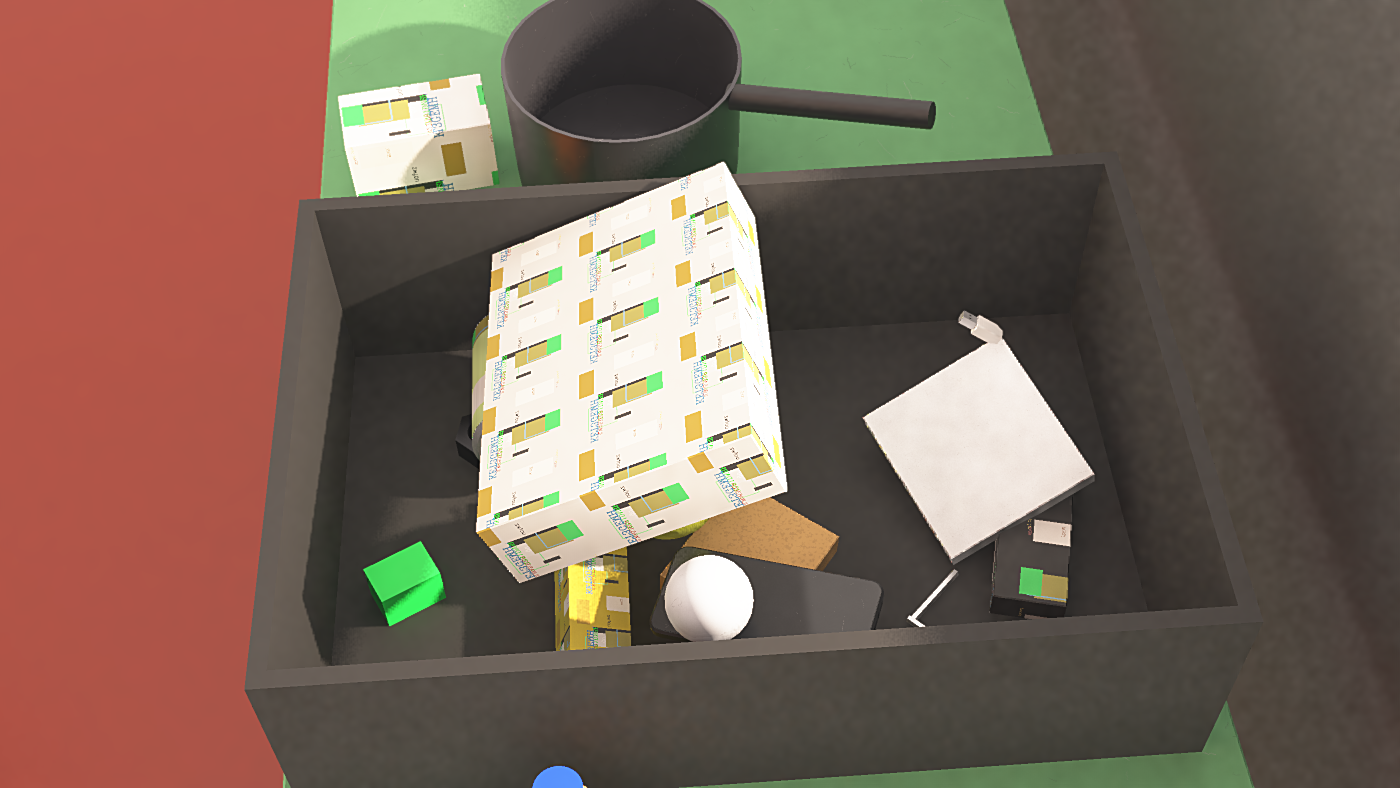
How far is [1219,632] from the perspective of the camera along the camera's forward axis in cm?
101.2

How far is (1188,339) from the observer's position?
5.028ft

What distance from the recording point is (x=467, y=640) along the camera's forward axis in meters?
1.20

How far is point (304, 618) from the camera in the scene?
1.11 m

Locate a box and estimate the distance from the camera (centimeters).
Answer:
(419, 138), 142.1 centimeters

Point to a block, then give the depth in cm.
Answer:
[405, 583], 118.9 cm

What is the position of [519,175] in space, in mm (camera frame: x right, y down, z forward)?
(-158, -191, 1485)

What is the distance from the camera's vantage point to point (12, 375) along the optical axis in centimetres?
235.7

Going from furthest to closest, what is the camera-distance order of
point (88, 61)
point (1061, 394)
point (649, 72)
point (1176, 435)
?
point (88, 61) > point (649, 72) > point (1061, 394) > point (1176, 435)

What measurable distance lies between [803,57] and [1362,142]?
0.57 metres

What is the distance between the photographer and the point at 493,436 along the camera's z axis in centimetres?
111.5

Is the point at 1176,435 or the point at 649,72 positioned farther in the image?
the point at 649,72

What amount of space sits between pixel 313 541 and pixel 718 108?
484mm

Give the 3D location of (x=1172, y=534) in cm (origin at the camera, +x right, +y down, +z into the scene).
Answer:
(31.5, 9.4, 113.4)

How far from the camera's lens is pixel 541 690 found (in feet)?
3.32

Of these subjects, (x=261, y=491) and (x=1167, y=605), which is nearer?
(x=1167, y=605)

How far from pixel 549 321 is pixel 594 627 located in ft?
0.69

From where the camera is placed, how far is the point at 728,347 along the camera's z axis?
1.07m

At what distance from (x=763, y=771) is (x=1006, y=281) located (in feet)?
1.48
